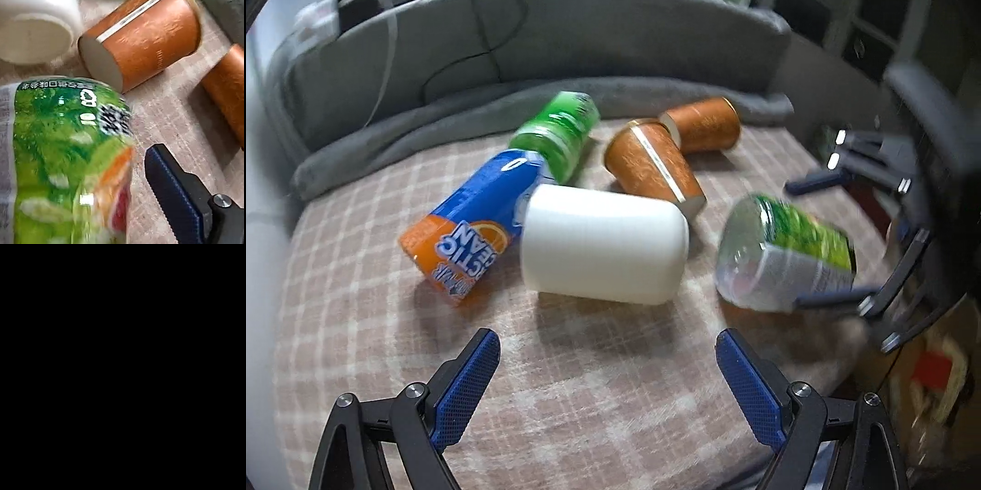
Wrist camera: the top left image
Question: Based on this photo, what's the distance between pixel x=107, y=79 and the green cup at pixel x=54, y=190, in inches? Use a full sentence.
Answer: The real-world distance between pixel x=107, y=79 and the green cup at pixel x=54, y=190 is approximately 4.4in.

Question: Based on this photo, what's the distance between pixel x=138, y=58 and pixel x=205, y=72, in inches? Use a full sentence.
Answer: The real-world distance between pixel x=138, y=58 and pixel x=205, y=72 is approximately 4.8in.

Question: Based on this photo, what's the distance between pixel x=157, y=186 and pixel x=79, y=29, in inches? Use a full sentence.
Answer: The real-world distance between pixel x=157, y=186 and pixel x=79, y=29 is approximately 4.4in.

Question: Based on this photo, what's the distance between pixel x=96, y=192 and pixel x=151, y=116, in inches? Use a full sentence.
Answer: The real-world distance between pixel x=96, y=192 and pixel x=151, y=116 is approximately 5.2in.

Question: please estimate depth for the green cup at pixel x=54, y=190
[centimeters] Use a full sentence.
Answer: Looking through the camera, the green cup at pixel x=54, y=190 is about 9.3cm away.

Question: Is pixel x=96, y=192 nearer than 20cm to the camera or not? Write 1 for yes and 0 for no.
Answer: 1

